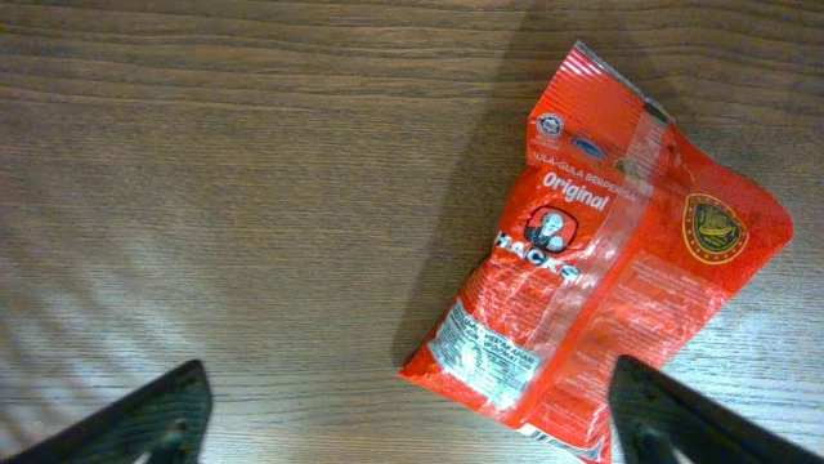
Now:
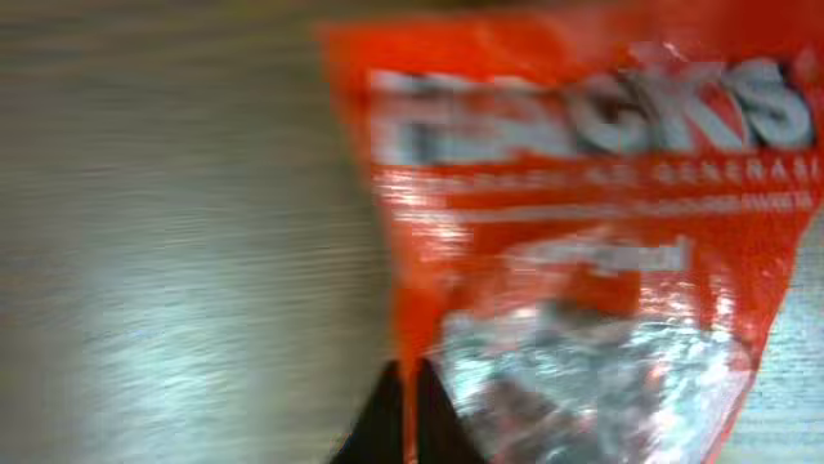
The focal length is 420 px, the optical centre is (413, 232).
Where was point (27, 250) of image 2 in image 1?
[414, 214]
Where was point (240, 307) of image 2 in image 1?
hidden
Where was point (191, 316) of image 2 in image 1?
hidden
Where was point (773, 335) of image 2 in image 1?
out of view
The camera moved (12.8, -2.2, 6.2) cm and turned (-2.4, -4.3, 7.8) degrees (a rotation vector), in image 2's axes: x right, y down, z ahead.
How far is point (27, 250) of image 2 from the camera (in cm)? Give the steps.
Match in image 1: (414, 214)
Lens distortion: small
With the camera's turn undone = (414, 214) rotated by (2.4, 4.3, -7.8) degrees = (442, 194)
Disparity in x = 442 - 27 = 415 px
Pixels from centre = 442 - 413 = 29 px
Depth = (focal length * move right - pixels from centre * move ahead) / disparity = (420 * 12.8 - 29 * 6.2) / 415 = (5376 - 179.8) / 415 = 5196.2 / 415 = 12.5 cm
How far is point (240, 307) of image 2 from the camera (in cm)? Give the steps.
Match in image 1: hidden, so can't triangulate
Depth by eye ~ 13.0 cm
